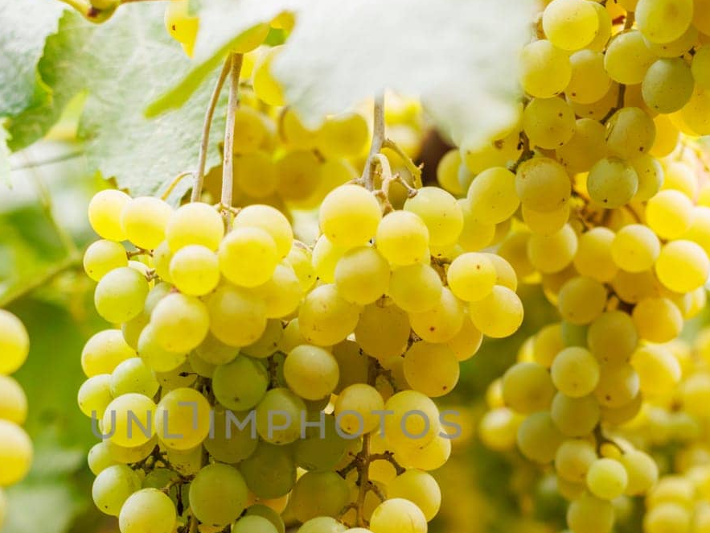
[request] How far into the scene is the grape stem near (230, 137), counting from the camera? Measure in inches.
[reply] 13.0 in
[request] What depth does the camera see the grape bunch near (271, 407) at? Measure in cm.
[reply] 32.7 cm
